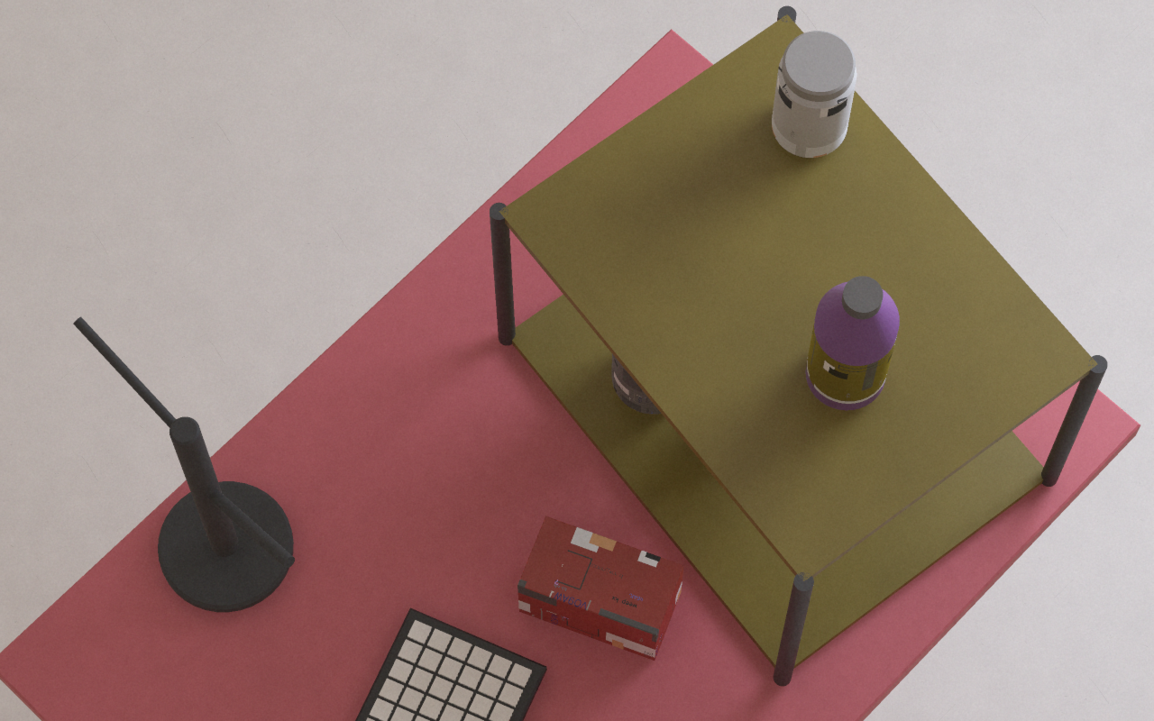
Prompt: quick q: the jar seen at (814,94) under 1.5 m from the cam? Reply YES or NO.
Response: NO

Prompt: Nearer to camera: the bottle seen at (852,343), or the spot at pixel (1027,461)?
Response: the bottle seen at (852,343)

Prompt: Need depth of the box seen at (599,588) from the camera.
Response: roughly 2.50 m

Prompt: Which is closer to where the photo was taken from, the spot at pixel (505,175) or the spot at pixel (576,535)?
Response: the spot at pixel (576,535)

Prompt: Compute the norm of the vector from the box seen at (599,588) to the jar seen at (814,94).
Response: roughly 0.47 m

